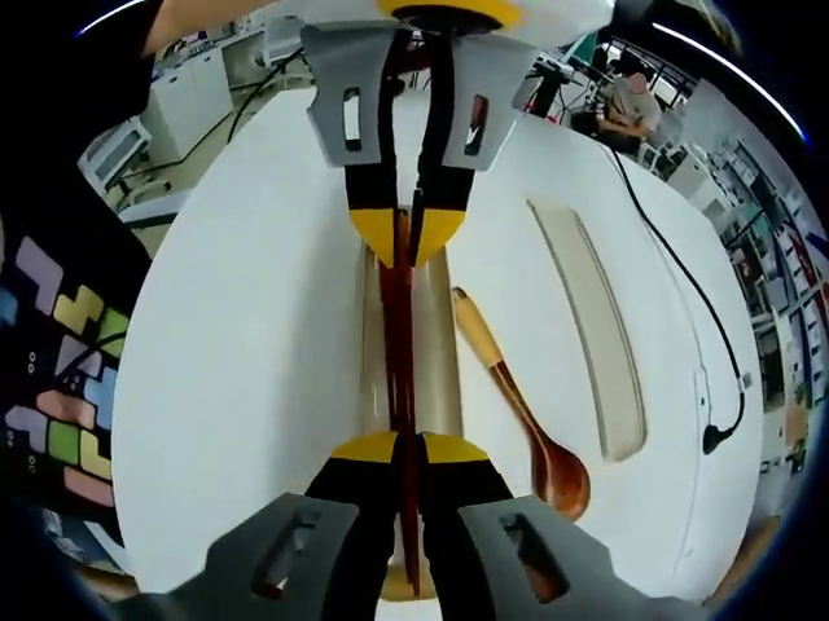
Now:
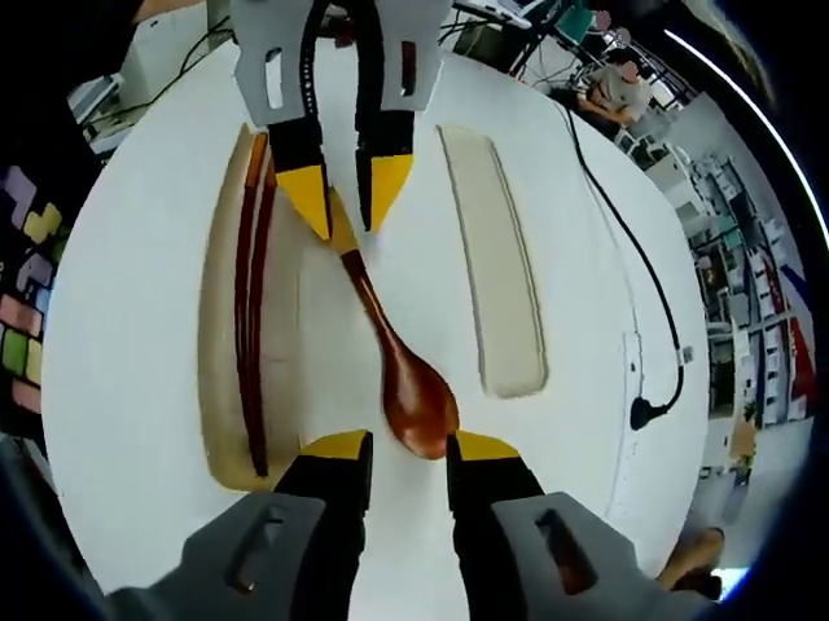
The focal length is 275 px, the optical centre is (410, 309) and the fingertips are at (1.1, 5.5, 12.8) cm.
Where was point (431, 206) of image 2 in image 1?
[547, 294]
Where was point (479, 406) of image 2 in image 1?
[601, 473]
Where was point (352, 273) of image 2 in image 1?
[498, 380]
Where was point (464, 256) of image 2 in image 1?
[578, 334]
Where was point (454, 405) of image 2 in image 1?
[586, 479]
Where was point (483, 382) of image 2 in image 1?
[604, 450]
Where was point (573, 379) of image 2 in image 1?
[664, 430]
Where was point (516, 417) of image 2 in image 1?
[627, 475]
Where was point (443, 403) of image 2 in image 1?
[580, 476]
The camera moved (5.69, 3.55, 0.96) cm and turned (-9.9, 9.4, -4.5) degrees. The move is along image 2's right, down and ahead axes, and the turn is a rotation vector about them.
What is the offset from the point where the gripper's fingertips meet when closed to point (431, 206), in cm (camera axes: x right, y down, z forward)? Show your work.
In image 1: (547, 294)
Lens distortion: too large to triangulate
Depth ≈ 18.7 cm
Right of the camera ≈ 1.6 cm
Down from the camera ≈ -7.5 cm
Offset = (right, down, depth) - fingertips = (1.6, -7.5, 18.7) - (1.1, 5.5, 12.8) = (0.5, -13.0, 5.9) cm
Between the fingers? no
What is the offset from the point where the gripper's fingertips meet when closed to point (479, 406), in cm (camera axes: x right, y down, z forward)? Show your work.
In image 1: (601, 473)
Lens distortion: too large to triangulate
Depth ≈ 16.0 cm
Right of the camera ≈ 4.3 cm
Down from the camera ≈ 6.0 cm
Offset = (right, down, depth) - fingertips = (4.3, 6.0, 16.0) - (1.1, 5.5, 12.8) = (3.2, 0.5, 3.2) cm
Between the fingers? no
